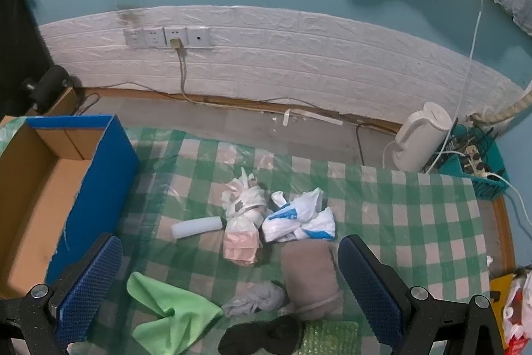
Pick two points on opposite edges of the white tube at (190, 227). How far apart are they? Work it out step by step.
True size ≈ 7.0 cm
Edges: (171, 232), (221, 221)
Size in pixels = √((221 - 171)² + (232 - 221)²) = 51 px
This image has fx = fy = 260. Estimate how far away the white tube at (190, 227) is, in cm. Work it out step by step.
Depth = focal length × true size / size in pixels = 260 × 7.0 / 51 = 35.7 cm
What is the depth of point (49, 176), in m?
0.43
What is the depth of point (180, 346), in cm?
25.2
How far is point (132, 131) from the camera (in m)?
0.46
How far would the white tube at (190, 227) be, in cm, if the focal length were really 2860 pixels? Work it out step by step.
Depth = focal length × true size / size in pixels = 2860 × 7.0 / 51 = 392.5 cm
